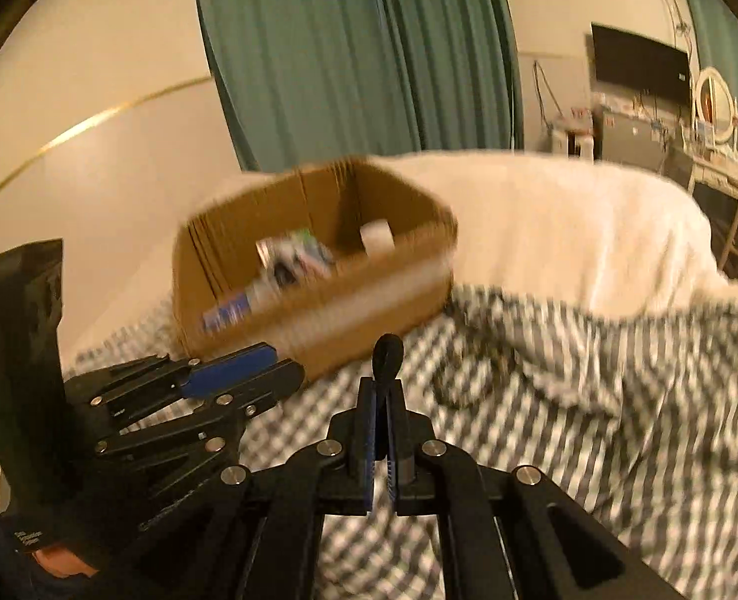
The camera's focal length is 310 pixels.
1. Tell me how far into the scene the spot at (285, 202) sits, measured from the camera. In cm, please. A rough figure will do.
41 centimeters
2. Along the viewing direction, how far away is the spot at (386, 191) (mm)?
370 millimeters
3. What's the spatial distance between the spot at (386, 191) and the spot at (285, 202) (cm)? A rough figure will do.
15 centimeters
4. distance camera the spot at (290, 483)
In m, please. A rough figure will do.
0.06 meters
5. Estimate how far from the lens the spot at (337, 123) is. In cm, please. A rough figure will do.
153 centimeters
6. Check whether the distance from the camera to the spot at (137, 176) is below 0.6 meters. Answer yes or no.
No
